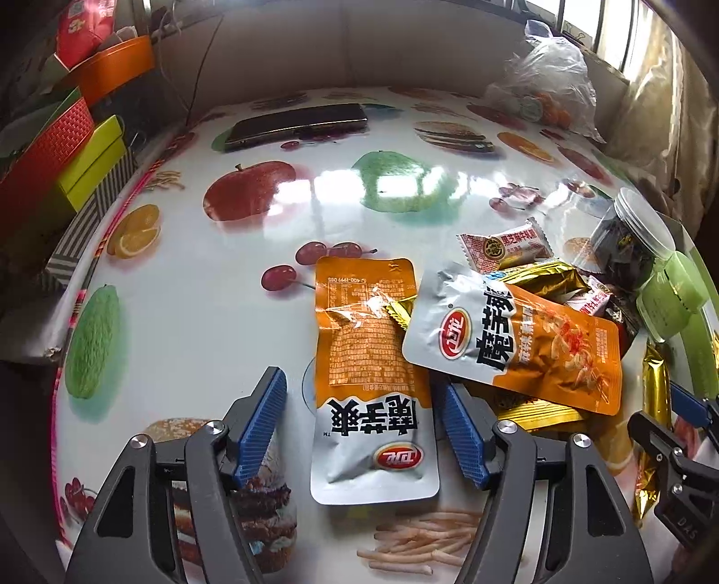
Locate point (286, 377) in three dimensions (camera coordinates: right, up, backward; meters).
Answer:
(-0.034, -0.036, -0.125)

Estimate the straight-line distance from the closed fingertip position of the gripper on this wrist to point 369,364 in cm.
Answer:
1.5

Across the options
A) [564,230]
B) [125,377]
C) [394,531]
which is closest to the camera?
[394,531]

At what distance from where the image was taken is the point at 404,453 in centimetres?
10.1

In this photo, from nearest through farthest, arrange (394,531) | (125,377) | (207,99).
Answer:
(394,531) → (125,377) → (207,99)

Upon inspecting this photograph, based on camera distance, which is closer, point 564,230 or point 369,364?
point 369,364

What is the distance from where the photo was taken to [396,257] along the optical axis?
0.534ft

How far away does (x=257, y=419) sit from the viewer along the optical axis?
0.273 feet

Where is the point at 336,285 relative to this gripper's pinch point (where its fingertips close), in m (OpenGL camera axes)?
(-0.011, 0.043, -0.011)

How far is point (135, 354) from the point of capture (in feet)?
0.42

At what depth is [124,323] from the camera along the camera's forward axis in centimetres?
13.8

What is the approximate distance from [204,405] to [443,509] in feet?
0.40

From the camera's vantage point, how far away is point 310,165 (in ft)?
0.72

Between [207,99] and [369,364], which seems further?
[207,99]

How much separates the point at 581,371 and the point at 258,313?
0.551 feet

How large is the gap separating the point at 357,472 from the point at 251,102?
1.666ft

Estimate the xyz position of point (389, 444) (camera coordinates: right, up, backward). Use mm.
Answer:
(13, -58, -102)

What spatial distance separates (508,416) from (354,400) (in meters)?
0.07

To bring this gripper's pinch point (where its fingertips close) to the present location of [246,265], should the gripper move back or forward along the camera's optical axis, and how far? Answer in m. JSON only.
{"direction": "forward", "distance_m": 0.030}

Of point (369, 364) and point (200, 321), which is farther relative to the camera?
point (200, 321)

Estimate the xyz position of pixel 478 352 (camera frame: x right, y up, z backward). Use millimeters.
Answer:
(49, -21, -103)

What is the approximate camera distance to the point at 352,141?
0.797ft

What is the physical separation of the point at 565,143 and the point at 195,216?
52.1 centimetres

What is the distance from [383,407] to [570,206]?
0.26 meters

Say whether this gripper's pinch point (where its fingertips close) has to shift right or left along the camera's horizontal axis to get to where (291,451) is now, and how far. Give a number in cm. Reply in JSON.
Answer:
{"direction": "left", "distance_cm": 2.9}

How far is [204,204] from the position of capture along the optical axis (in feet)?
0.64

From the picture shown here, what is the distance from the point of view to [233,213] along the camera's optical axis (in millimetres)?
187
